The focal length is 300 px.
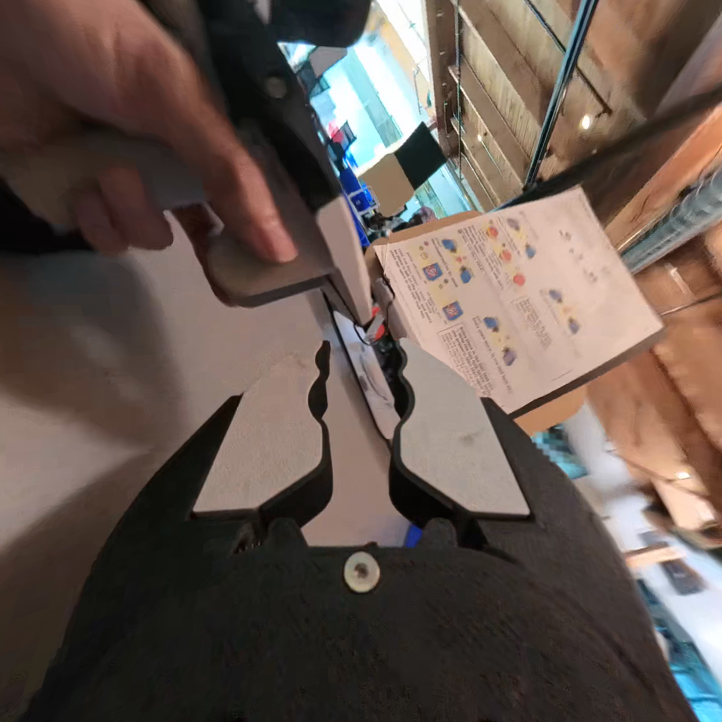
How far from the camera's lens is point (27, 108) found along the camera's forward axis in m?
0.093

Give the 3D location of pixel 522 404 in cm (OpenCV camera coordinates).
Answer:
(22.0, 5.9, 41.4)

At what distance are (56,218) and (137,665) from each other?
0.139 meters

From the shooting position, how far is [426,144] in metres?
1.730

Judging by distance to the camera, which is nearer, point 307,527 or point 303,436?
point 303,436

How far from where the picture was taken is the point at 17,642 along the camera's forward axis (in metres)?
0.082

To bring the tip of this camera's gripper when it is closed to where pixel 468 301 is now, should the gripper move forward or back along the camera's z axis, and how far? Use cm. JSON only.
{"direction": "forward", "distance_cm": 29.1}

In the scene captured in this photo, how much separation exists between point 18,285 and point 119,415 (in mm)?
62

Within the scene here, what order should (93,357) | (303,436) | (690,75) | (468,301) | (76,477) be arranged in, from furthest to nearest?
(690,75) → (468,301) → (93,357) → (76,477) → (303,436)

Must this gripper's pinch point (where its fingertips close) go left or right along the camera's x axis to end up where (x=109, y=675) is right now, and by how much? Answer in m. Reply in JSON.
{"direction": "left", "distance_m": 0.033}

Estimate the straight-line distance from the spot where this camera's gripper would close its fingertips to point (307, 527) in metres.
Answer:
0.144

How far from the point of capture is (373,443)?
40.0 cm

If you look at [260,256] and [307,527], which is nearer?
[260,256]

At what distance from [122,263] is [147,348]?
0.053 meters

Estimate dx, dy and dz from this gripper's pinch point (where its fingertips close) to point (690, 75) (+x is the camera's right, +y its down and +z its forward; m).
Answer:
(1.601, -1.383, 1.329)

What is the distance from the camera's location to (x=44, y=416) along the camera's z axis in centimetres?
10.9

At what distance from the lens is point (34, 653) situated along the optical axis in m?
0.084

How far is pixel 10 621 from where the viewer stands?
0.272ft

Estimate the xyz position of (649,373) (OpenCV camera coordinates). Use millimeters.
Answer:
(4285, 193, 4497)

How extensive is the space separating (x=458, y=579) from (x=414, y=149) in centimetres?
218.0

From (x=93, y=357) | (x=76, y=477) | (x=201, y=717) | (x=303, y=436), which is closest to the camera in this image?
(x=201, y=717)

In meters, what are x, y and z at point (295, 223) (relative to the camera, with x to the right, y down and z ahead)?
(-0.027, -0.056, 0.122)

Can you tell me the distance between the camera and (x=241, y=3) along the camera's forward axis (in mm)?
94

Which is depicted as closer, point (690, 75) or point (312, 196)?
point (312, 196)

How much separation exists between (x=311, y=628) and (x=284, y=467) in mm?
33

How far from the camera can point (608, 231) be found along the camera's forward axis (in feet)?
10.572

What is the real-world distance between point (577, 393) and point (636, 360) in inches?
222.41
